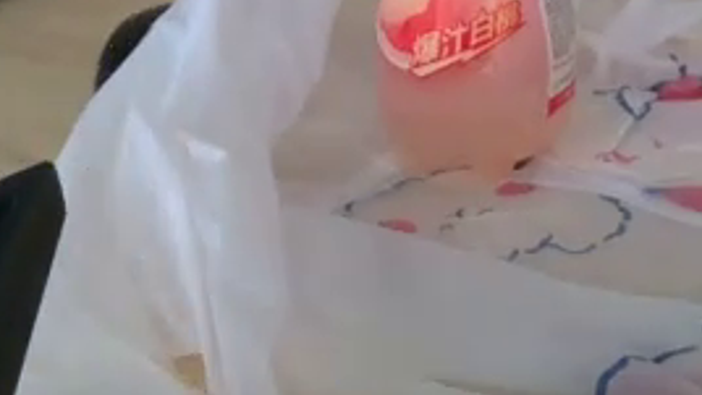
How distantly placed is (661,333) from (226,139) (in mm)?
122

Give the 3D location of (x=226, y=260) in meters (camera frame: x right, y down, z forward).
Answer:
(-0.028, 0.014, 0.190)

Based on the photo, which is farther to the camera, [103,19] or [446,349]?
[103,19]

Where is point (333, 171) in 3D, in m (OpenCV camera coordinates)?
(-0.006, -0.008, 0.289)

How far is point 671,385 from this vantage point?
7.73 inches

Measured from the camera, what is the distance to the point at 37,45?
1.464 ft

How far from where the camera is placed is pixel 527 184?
28.8 cm

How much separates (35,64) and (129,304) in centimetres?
26.9

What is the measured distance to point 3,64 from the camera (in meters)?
0.427

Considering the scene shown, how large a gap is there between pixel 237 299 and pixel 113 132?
0.209 feet

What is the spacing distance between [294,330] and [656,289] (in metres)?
0.102

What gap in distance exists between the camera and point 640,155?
0.297m

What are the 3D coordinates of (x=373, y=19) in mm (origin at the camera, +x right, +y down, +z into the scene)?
(7, -62, 307)

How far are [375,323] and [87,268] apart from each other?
0.070 meters

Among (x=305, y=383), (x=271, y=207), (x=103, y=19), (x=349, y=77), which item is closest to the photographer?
(x=305, y=383)

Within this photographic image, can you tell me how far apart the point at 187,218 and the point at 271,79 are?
3.52 inches

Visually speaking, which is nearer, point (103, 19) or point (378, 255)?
point (378, 255)

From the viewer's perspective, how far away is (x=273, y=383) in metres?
0.173

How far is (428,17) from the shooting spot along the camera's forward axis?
0.873ft

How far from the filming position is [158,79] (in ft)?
0.768

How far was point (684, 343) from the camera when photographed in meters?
0.210

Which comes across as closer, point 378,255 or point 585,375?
point 585,375

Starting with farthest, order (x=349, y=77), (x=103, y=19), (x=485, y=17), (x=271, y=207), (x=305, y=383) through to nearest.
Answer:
(x=103, y=19), (x=349, y=77), (x=485, y=17), (x=271, y=207), (x=305, y=383)
